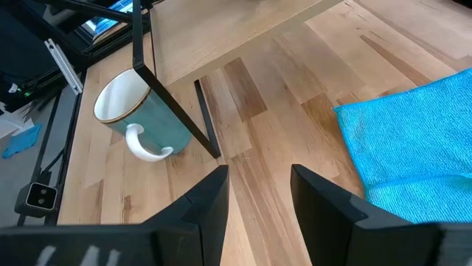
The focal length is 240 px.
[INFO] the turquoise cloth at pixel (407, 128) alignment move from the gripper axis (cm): right 17.8 / down 3.3
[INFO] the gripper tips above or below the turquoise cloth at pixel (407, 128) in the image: below
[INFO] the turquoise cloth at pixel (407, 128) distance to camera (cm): 26.9
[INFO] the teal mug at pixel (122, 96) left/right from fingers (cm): left 18.3
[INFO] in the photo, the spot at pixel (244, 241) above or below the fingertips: below
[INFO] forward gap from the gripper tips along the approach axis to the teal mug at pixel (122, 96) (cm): 24.5
